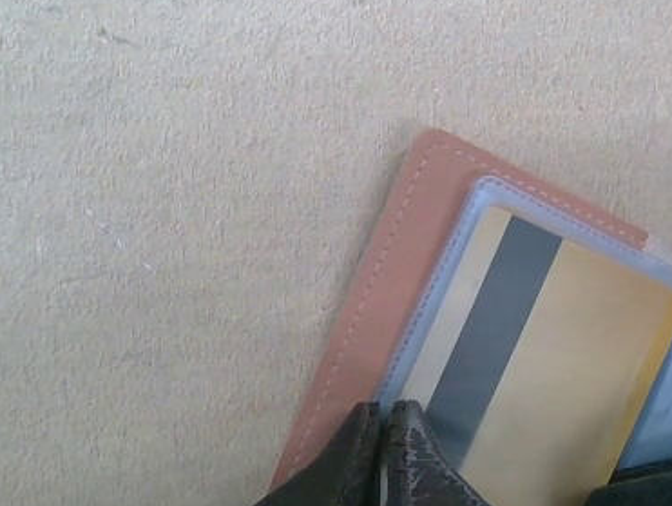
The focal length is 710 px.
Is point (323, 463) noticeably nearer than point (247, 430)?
Yes

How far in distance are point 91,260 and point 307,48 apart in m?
0.061

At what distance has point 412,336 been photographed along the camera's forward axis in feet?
0.490

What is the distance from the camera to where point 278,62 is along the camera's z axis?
149mm

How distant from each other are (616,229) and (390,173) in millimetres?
54

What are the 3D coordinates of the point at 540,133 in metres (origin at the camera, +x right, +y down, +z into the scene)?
(0.047, -0.028, 0.160)

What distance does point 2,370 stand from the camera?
142 mm

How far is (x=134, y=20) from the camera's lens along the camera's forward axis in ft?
0.473

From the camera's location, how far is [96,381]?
0.475ft

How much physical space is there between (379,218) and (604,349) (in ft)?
0.190

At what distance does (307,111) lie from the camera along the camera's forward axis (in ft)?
0.494

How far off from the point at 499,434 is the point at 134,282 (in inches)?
3.27

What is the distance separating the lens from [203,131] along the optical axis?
147 mm

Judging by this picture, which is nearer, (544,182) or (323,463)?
(323,463)

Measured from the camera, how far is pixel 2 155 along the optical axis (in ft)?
0.462

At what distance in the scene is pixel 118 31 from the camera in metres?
0.144

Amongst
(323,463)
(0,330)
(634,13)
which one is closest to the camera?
(323,463)

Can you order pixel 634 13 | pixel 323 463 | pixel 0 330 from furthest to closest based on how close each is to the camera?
pixel 634 13
pixel 0 330
pixel 323 463

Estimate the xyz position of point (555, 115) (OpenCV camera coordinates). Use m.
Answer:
(0.051, -0.032, 0.160)

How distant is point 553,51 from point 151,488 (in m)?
0.130

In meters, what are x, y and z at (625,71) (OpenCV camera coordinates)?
(0.069, -0.043, 0.163)

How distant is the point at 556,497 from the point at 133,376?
0.096 metres

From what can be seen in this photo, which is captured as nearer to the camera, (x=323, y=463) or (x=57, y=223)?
(x=323, y=463)
